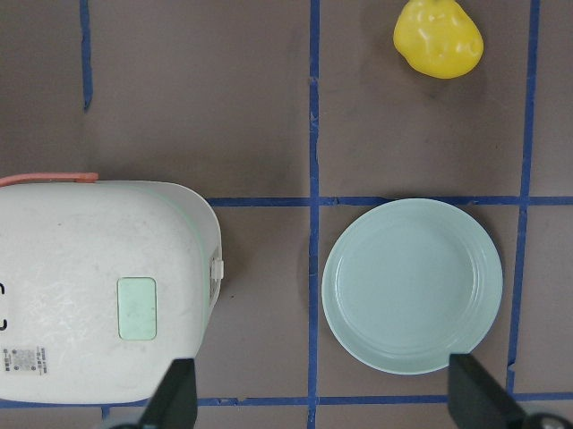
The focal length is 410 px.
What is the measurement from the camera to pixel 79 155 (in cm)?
45.0

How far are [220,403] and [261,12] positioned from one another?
444mm

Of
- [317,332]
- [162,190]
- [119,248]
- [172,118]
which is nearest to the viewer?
[119,248]

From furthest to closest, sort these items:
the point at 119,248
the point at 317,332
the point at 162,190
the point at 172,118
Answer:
the point at 317,332 → the point at 172,118 → the point at 162,190 → the point at 119,248

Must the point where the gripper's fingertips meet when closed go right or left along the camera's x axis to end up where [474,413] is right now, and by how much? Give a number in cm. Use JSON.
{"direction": "right", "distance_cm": 4.6}

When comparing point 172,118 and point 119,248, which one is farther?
point 172,118

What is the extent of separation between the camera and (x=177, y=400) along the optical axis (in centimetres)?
12.3

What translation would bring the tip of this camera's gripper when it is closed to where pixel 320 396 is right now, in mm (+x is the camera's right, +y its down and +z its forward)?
(24, 160, 331)

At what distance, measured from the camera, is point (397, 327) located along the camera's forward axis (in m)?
0.470

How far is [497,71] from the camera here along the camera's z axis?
0.446m

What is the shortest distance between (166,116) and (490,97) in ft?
1.153

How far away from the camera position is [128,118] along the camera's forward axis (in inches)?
17.56

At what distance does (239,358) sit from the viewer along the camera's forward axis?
1.585 feet

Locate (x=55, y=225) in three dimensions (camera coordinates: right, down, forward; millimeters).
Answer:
(-158, 9, 277)

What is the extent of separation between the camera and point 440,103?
0.450 metres

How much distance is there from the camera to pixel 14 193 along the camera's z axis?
28.4cm

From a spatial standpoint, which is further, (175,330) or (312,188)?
(312,188)

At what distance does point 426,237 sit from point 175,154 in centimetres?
29.0

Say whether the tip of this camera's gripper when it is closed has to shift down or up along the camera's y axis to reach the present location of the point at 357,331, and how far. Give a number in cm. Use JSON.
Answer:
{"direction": "down", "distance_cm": 7.5}

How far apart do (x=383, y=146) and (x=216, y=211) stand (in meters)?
0.198

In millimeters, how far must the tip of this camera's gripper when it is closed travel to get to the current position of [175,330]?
162

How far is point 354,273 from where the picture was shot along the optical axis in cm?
45.9

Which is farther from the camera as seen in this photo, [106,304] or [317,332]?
[317,332]

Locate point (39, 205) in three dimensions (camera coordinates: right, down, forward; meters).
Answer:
(-0.170, -0.005, 0.279)

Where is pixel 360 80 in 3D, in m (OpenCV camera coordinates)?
(0.074, -0.141, 0.445)

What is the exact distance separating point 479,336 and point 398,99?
0.281 meters

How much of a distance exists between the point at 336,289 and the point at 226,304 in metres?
0.127
